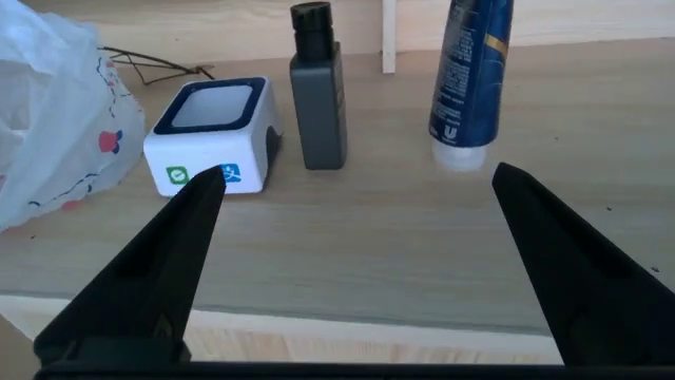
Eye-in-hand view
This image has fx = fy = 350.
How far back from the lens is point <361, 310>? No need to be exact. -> Approx. 8 inches
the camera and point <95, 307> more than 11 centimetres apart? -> No
